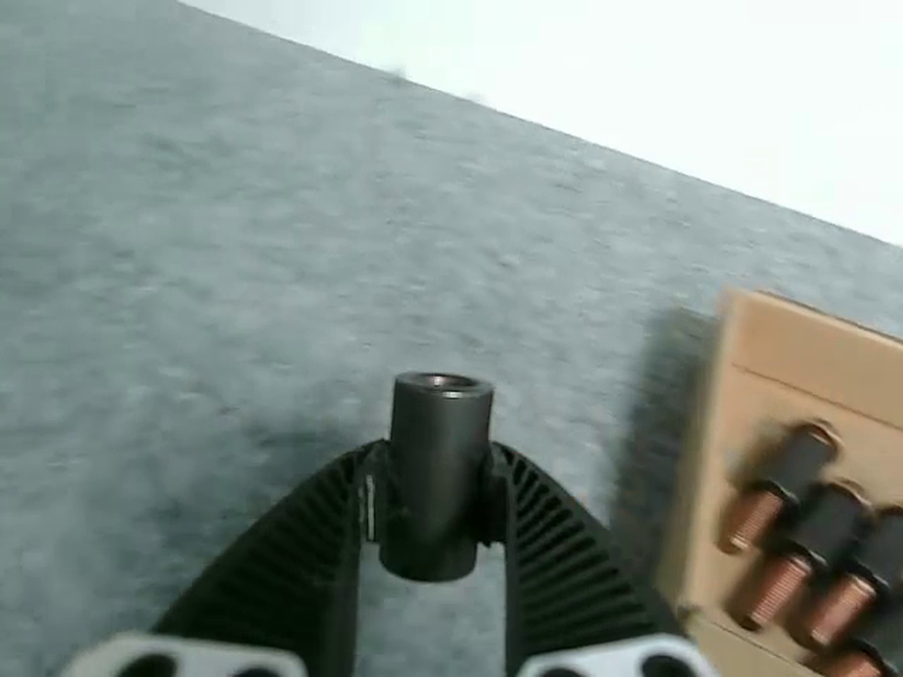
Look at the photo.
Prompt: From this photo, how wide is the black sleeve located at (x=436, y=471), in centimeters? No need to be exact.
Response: 2 cm

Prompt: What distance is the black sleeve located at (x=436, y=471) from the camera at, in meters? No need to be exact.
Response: 0.12 m

